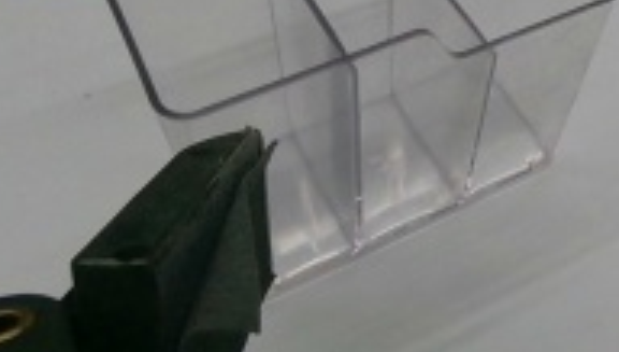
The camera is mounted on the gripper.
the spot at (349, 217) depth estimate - 21.5 cm.
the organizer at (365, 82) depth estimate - 16.3 cm.
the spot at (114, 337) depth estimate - 7.2 cm.
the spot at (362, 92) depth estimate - 16.6 cm.
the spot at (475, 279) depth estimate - 23.4 cm.
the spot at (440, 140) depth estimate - 20.2 cm.
